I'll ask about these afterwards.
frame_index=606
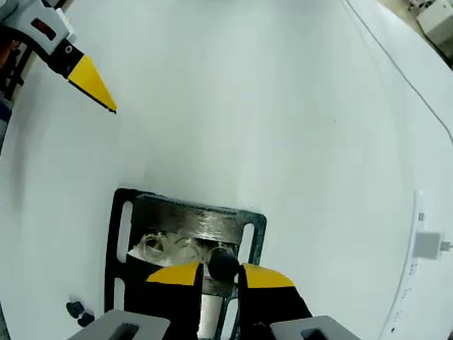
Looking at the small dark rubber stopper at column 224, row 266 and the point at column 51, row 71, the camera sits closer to the small dark rubber stopper at column 224, row 266.
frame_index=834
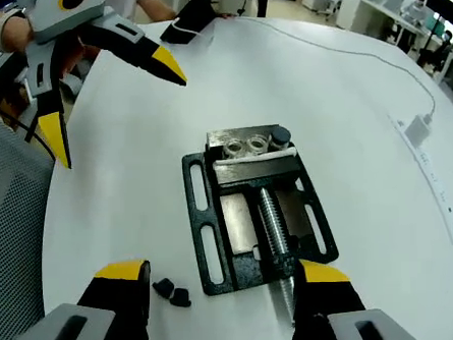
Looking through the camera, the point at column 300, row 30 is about 52 cm away.
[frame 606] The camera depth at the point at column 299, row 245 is 20 cm.
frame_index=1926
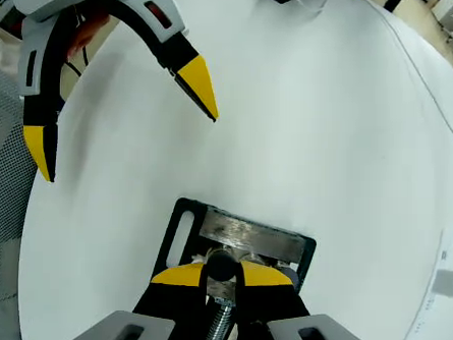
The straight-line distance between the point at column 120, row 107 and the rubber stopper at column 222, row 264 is 19 cm.
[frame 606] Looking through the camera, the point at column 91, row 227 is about 17 cm away.
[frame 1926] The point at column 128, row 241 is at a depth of 18 cm.
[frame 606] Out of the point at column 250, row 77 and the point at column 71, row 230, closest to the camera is the point at column 71, row 230.
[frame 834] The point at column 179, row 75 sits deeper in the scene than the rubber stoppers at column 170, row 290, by 4 cm.
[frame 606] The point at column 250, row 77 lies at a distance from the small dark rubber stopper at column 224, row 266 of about 18 cm.
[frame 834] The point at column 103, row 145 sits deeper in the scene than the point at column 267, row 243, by 8 cm.
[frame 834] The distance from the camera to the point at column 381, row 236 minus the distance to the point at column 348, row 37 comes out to -36 cm.
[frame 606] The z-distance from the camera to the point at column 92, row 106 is 18 cm.
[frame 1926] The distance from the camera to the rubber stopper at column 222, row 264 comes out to 12 cm.
